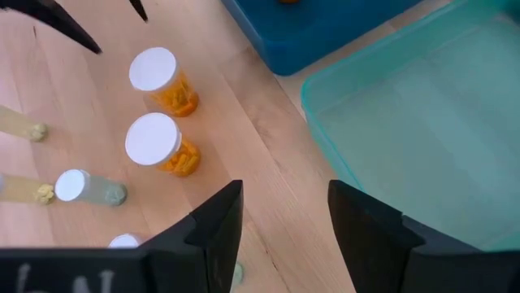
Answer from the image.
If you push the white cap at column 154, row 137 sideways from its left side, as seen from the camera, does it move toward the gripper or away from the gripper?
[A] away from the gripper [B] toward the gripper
B
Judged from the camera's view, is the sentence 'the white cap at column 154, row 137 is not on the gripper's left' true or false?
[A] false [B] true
A
